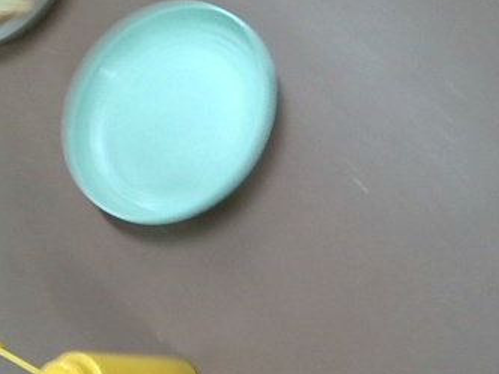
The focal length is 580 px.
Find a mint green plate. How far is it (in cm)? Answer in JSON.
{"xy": [172, 99], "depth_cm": 51.8}
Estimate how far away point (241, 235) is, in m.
0.471
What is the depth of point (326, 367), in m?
0.421
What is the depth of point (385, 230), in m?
0.422
